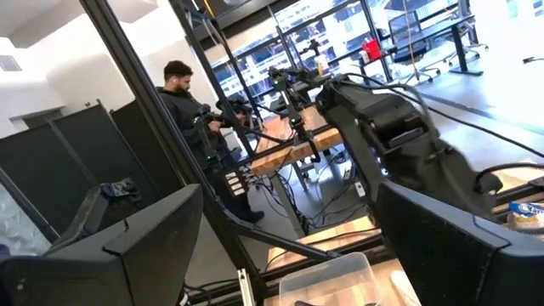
Along the viewing direction, how far away is the point at <512, 222>? -> It's 0.5m away.
Measure how far the point at <297, 48> and the point at <535, 206> are from each other. -> About 4.3m.
Which one is closer up, the point at <371, 292> or the point at <309, 48>? -> The point at <371, 292>, I think.
